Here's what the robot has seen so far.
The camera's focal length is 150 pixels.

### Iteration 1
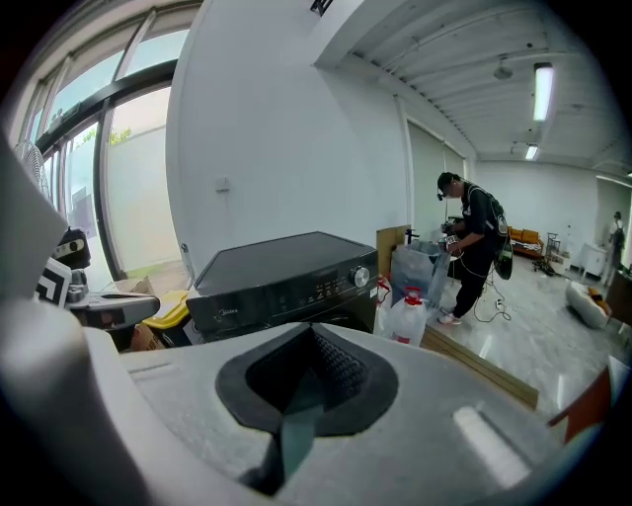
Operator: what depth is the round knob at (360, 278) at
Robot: 442 millimeters
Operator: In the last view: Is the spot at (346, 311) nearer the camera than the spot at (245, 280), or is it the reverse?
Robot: The spot at (245, 280)

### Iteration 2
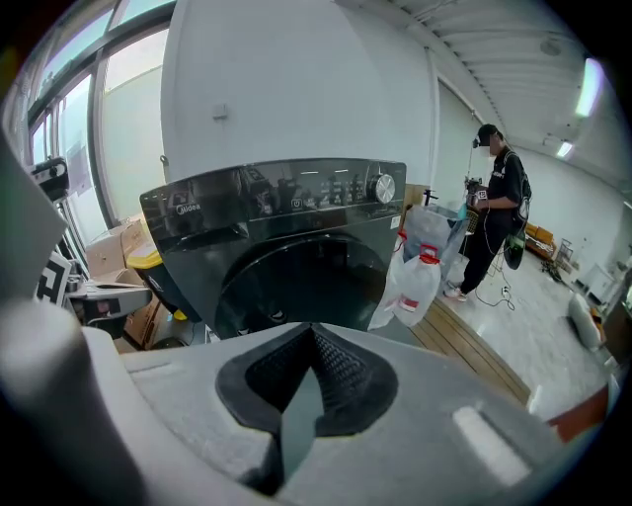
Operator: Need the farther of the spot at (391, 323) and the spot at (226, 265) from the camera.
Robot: The spot at (391, 323)
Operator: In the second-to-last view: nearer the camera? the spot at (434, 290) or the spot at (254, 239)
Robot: The spot at (254, 239)
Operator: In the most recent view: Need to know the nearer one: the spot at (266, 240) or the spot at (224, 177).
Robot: The spot at (224, 177)
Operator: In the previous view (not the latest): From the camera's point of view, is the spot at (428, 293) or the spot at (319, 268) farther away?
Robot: The spot at (428, 293)
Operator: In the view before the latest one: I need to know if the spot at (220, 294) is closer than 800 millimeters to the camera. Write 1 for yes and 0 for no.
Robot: 1
